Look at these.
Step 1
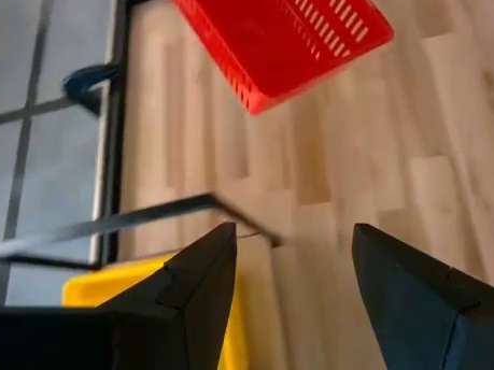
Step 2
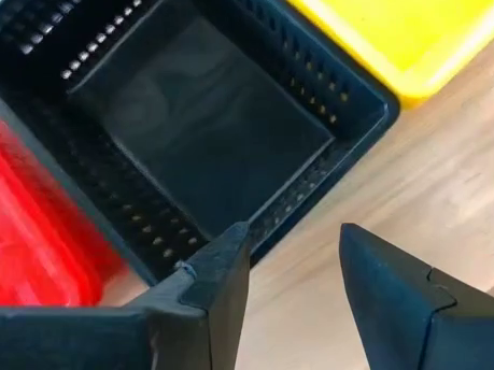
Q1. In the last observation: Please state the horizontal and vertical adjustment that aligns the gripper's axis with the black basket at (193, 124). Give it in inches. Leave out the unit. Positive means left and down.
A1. (2.4, -0.4)

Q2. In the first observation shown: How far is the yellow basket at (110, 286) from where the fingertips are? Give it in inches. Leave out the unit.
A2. 10.7

